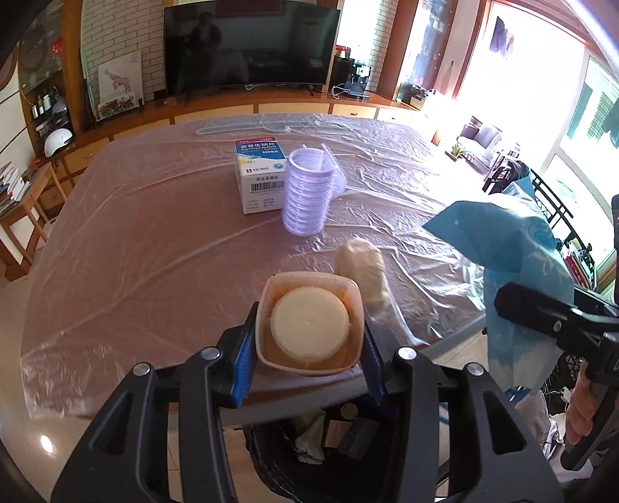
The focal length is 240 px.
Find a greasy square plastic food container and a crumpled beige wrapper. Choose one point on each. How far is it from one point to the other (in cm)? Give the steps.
Greasy square plastic food container: at (309, 321), depth ≈ 9.8 cm
Crumpled beige wrapper: at (361, 267), depth ≈ 14.5 cm
Difference in the image plane ≈ 3.9 cm
Depth difference = 14.5 - 9.8 = 4.7 cm
Total distance = √(difference in the image plane² + depth difference²) = √(3.9² + 4.7²) = 6.1 cm
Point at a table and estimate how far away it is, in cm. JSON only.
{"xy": [135, 251], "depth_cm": 17.9}
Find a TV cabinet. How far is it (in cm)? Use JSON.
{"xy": [251, 104], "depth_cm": 134.5}
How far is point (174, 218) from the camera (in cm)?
21.0
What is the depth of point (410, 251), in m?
0.224
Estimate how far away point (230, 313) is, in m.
0.161
